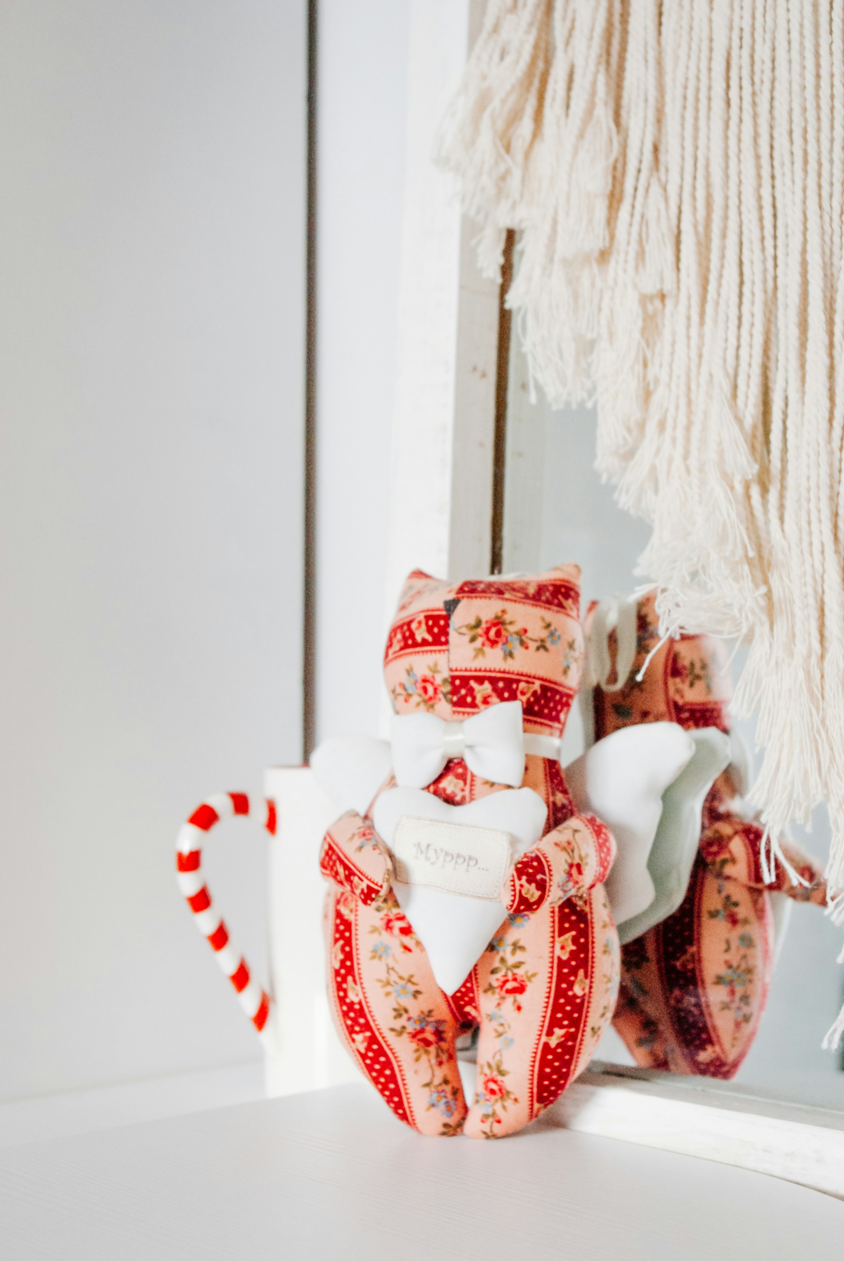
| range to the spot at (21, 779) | 51.8 cm |
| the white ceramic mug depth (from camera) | 48.2 cm |
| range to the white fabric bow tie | 40.9 cm |
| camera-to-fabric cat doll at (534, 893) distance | 38.2 cm |
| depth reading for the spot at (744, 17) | 41.8 cm |
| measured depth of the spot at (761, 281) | 41.0 cm |
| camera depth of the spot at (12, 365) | 52.2 cm |
